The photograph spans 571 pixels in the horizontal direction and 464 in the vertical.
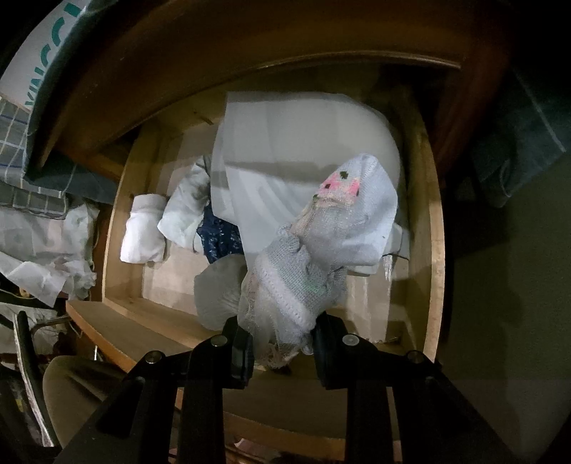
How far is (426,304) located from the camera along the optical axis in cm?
12.4

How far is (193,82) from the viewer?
10.4 cm

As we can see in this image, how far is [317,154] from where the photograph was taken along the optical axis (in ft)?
0.420

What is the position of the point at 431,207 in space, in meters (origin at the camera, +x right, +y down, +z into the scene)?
(0.102, -0.024, 0.128)

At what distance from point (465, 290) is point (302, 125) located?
246 mm

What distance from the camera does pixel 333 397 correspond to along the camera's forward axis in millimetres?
105

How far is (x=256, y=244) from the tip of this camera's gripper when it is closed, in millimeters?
40

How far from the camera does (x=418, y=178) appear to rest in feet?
0.496

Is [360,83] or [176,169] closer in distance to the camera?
[360,83]

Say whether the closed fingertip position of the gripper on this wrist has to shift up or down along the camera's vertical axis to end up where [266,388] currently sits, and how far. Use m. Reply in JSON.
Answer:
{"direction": "down", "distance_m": 0.054}

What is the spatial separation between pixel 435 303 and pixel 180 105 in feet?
1.208

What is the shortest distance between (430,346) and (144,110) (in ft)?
0.886

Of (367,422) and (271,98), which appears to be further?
(271,98)

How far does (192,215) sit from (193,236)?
0.079ft

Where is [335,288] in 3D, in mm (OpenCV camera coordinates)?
(23, 22, 101)

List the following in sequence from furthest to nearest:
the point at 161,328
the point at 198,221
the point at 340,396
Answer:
the point at 198,221
the point at 161,328
the point at 340,396

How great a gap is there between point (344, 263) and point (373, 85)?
0.228m

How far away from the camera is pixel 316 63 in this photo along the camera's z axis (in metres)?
0.093

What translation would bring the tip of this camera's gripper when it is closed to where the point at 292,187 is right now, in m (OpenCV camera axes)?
(0.003, -0.070, 0.003)

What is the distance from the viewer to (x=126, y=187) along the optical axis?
253 millimetres

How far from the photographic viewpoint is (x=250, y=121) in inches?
4.89

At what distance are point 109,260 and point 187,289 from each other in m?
0.125

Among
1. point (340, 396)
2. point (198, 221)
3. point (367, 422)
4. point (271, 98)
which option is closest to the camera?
point (367, 422)

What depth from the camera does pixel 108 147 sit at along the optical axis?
221 millimetres

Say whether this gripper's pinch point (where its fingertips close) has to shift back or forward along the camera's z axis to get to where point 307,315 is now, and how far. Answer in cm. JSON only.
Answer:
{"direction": "back", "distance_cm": 3.7}

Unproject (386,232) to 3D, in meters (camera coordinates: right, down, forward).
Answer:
(0.050, -0.005, 0.102)
